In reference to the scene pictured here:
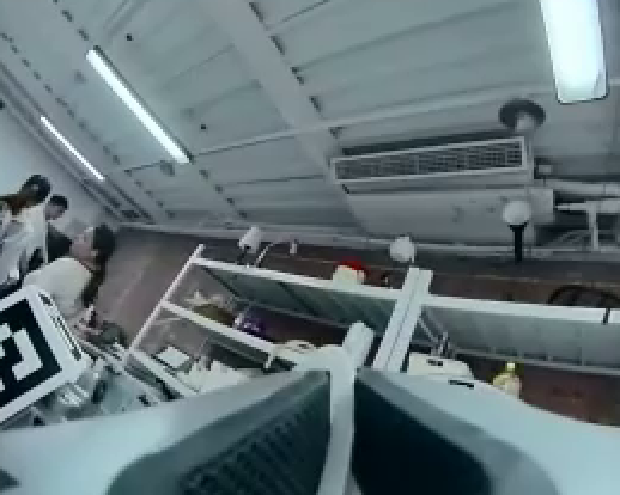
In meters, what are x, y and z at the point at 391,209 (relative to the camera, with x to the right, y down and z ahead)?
(0.535, -0.247, 2.319)

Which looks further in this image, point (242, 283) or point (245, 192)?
point (245, 192)

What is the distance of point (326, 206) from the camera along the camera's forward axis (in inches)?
128.62

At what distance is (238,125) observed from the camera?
2855mm

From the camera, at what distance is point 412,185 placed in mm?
2139

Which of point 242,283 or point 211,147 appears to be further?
point 211,147

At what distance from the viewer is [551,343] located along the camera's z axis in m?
1.400

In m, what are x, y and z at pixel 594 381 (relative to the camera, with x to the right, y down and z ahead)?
(1.353, 0.698, 1.427)

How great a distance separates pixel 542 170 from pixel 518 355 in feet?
3.385

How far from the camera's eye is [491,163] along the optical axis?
1.700 metres

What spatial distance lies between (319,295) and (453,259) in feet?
3.192

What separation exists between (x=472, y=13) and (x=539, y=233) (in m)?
1.336

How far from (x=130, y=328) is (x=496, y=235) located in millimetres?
3897

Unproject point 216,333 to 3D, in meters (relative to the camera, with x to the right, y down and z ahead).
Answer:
(-0.630, 0.587, 2.427)

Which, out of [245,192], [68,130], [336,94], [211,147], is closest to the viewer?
[336,94]

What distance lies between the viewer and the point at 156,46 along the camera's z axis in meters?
2.474

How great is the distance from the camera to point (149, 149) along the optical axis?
4020 mm

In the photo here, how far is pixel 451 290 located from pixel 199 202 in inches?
134.50

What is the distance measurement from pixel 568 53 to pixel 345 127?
1.548 meters

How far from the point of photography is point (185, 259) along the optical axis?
4.337m

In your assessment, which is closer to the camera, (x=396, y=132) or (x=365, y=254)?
(x=396, y=132)

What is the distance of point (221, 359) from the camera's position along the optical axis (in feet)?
9.339

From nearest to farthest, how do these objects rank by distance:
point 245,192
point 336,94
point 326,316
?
point 336,94, point 326,316, point 245,192
